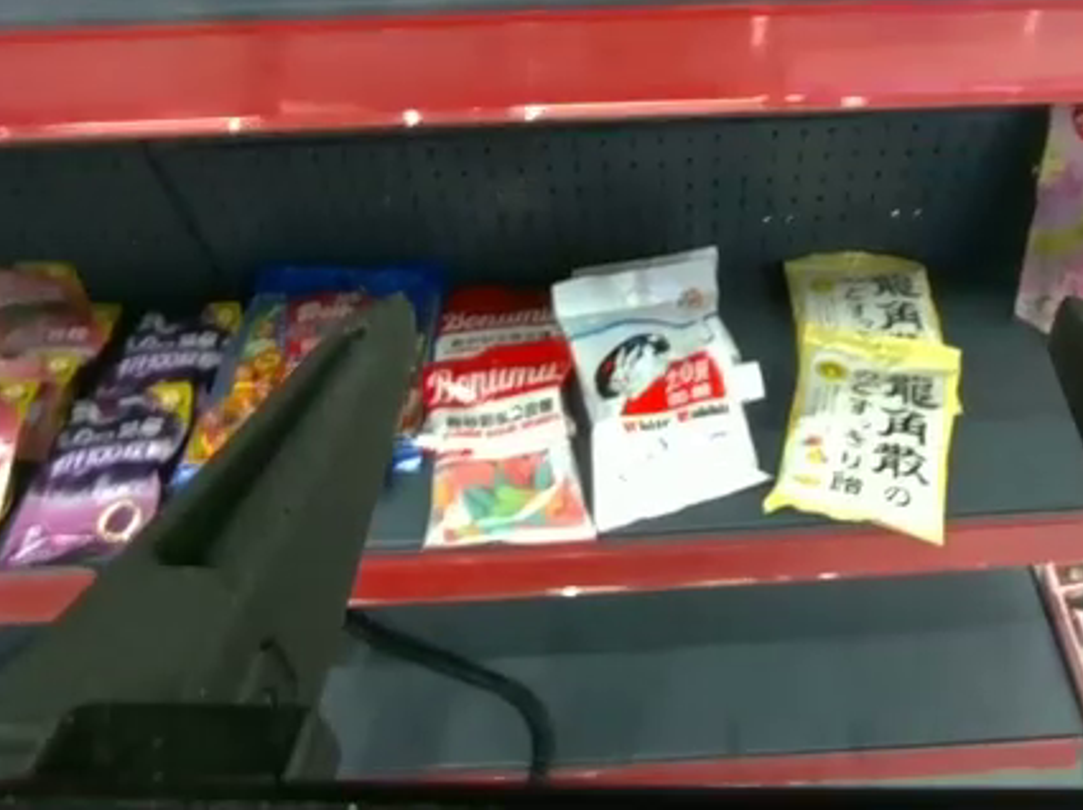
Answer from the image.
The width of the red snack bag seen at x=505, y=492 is 0.11 m.
